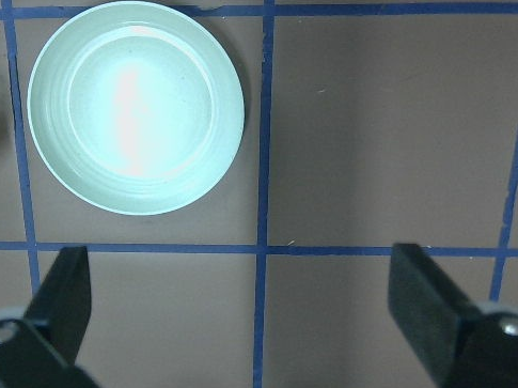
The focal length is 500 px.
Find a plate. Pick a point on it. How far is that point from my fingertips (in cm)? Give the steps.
Where the fingertips would meet: at (239, 254), depth ≈ 15.9 cm
Plate: at (136, 103), depth ≈ 46.8 cm
Forward = object depth - fingertip depth = 46.8 - 15.9 = 30.9 cm
Right of the fingertips ≈ -7.4 cm
Down from the fingertips ≈ -6.7 cm
Straight-line distance = √(forward² + right² + down²) = √(30.9² + (-7.4)² + (-6.7)²) = 32.5 cm
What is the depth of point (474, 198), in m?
0.48
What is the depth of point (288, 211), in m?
0.50
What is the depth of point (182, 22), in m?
0.43
